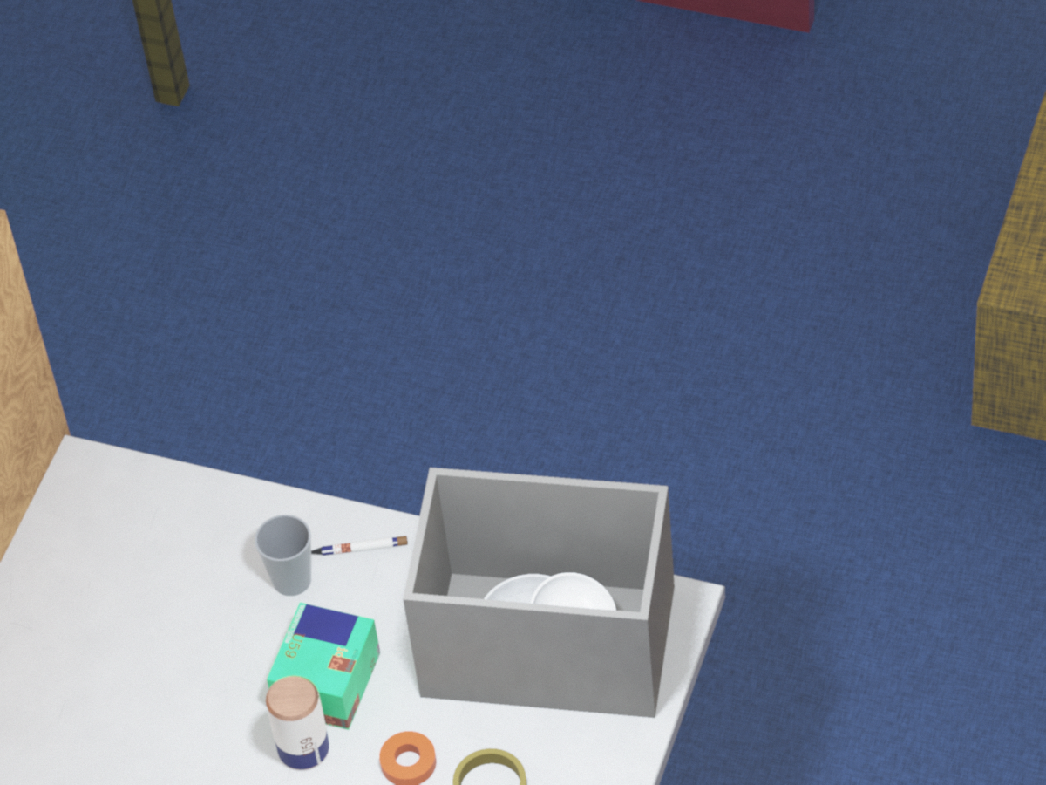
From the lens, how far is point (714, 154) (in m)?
5.739

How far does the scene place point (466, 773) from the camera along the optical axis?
430.5cm

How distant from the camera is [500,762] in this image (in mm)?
4310

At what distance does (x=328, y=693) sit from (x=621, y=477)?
1141 millimetres

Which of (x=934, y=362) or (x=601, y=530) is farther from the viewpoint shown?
(x=934, y=362)

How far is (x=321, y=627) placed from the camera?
4.365 metres

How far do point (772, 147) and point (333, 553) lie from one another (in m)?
1.516

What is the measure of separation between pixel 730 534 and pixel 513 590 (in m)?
0.899

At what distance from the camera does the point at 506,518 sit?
437.5 cm

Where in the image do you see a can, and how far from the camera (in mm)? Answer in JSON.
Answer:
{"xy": [297, 722], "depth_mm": 4240}

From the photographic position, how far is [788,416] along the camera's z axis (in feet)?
17.701

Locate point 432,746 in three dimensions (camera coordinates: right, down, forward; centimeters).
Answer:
(-11.2, 44.1, 431.5)

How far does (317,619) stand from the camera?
437.3 centimetres

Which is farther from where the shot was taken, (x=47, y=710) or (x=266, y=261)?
(x=266, y=261)

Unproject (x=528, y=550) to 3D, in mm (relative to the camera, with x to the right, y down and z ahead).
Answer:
(7, 202, 4425)

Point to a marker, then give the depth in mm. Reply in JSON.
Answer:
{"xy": [361, 545], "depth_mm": 4520}

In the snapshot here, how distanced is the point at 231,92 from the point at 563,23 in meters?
0.581

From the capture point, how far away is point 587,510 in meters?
4.335

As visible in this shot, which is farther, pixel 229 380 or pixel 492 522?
pixel 229 380
